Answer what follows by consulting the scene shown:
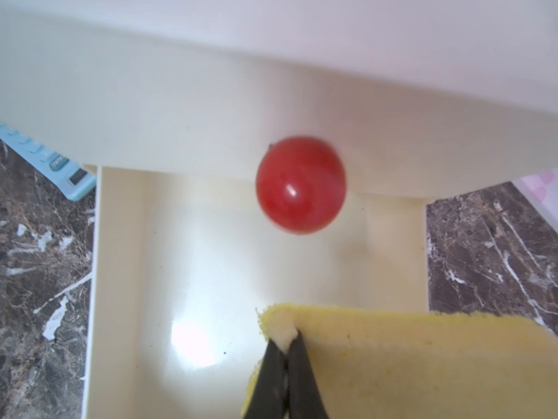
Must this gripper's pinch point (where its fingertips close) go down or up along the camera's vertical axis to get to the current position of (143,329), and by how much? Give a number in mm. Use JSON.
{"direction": "down", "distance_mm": 27}

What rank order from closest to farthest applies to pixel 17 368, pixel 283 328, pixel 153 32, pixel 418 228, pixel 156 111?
pixel 153 32, pixel 156 111, pixel 283 328, pixel 418 228, pixel 17 368

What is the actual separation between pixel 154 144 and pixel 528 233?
475 millimetres

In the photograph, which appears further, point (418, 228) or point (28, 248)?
point (28, 248)

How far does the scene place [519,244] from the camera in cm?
32.3

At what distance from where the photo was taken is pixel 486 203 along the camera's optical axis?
0.326m

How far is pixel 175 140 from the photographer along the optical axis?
79mm

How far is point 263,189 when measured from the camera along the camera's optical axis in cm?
7.1

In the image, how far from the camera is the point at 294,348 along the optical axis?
0.080 m

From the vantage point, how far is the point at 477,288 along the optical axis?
0.298 meters

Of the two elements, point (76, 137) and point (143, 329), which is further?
point (143, 329)

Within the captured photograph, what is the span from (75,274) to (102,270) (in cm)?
15.6

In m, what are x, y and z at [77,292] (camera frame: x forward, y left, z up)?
(0.226, 0.191, -0.074)

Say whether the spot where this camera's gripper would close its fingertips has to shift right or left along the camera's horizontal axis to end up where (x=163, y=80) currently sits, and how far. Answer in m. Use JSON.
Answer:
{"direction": "left", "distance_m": 0.028}

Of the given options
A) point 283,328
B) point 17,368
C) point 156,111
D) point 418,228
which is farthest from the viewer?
point 17,368

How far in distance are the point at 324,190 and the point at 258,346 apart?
0.484ft

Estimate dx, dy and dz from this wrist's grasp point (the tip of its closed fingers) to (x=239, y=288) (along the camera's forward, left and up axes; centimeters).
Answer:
(8.1, 3.2, -0.4)

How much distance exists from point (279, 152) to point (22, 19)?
0.055m

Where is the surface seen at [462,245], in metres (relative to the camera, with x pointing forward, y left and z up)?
(0.306, -0.244, -0.045)

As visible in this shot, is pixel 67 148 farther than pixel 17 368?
No

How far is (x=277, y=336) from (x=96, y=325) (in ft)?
0.307

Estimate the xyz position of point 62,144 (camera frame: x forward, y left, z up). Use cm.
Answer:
(8.6, 7.8, 2.2)

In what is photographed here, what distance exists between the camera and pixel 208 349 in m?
0.170

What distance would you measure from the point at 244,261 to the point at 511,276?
0.369 m

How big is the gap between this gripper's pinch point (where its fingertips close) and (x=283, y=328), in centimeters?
1.1

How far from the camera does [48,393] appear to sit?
0.684ft

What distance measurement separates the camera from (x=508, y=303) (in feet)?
0.991
